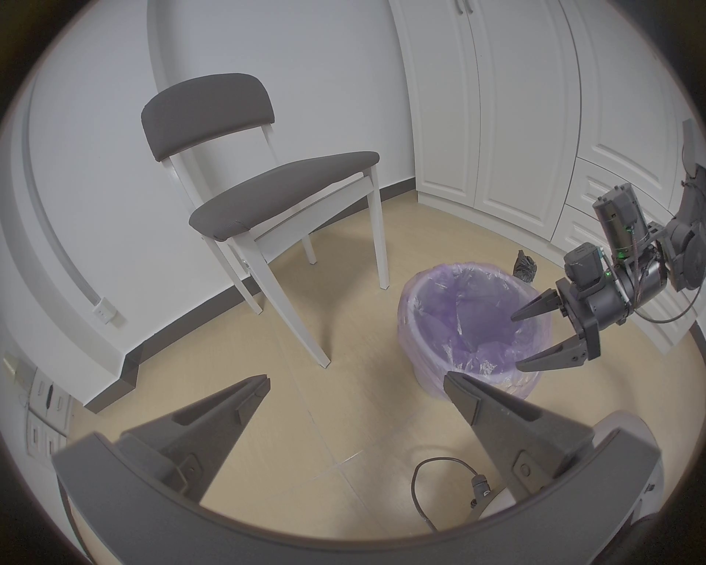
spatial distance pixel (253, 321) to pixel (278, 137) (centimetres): 83.4
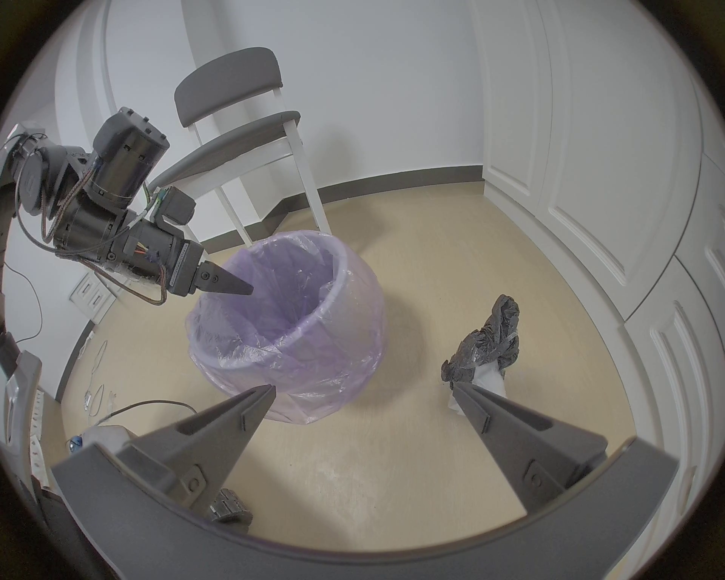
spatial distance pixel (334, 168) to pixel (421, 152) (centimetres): 45.9
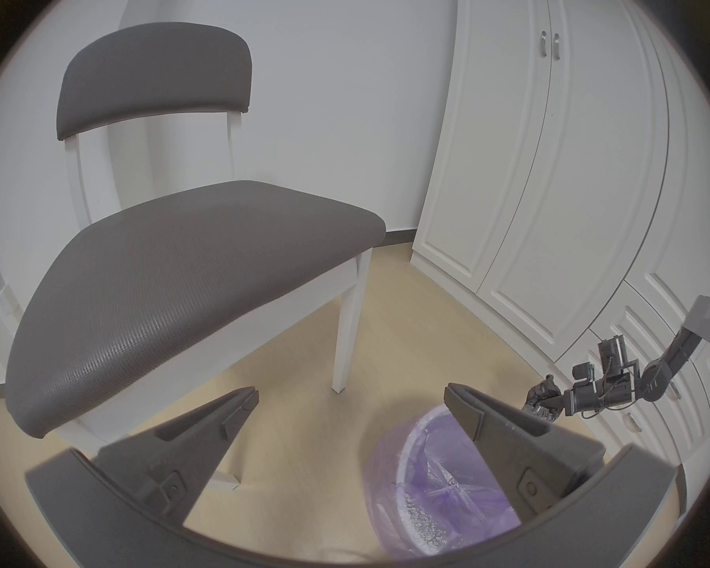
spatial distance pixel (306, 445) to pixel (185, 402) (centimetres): 32.6
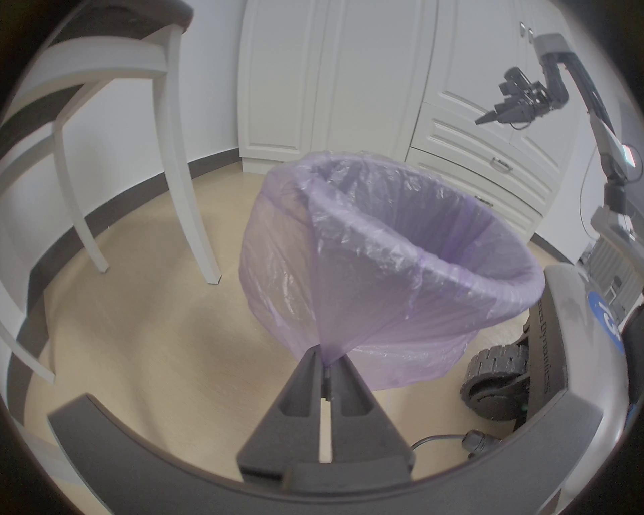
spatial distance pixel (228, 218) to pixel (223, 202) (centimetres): 13.5
